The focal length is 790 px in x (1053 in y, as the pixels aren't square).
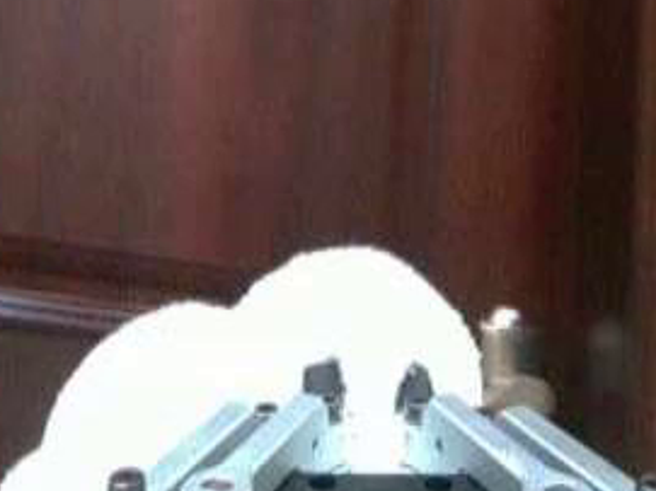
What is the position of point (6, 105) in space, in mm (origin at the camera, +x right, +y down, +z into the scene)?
(-228, -75, 550)

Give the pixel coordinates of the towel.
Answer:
(265, 359)

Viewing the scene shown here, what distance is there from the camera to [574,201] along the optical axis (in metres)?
0.635

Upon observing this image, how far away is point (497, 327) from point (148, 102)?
29.5 centimetres

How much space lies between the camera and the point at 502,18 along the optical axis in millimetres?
627

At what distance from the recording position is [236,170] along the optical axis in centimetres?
58.8

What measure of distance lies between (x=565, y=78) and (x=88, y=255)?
38.7cm

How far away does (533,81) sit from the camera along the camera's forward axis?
24.89 inches

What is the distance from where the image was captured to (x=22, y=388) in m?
0.552

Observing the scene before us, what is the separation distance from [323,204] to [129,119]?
152 millimetres

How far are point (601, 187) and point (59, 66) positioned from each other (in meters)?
0.414

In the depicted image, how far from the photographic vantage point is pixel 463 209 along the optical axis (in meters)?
0.621

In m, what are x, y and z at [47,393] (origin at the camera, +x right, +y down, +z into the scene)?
(-0.195, 0.075, 0.555)

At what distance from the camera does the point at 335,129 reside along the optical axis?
60.3 cm

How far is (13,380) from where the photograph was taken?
55.0 cm
